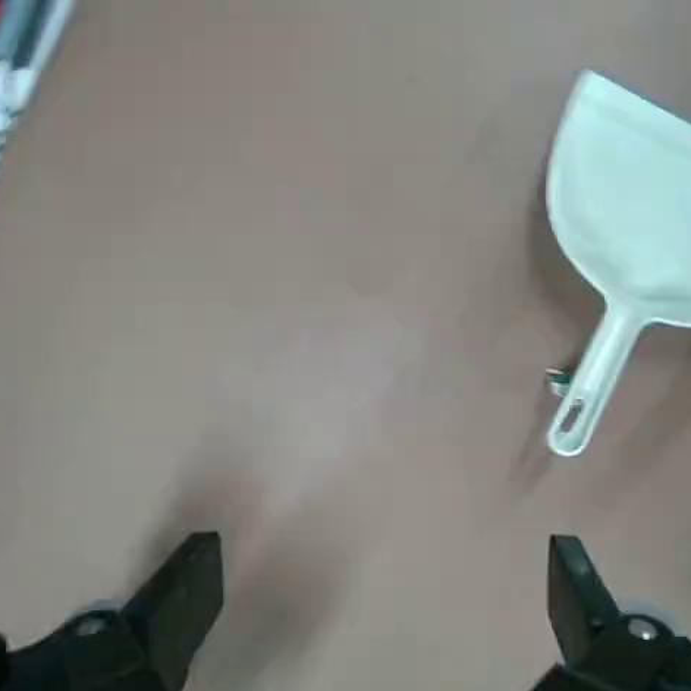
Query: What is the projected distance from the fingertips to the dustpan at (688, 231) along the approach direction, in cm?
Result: 35.6 centimeters
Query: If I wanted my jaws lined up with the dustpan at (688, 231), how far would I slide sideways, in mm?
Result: right by 235 millimeters
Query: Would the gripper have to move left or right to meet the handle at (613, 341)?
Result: right
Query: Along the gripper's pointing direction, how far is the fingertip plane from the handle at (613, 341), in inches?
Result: 12.3 inches
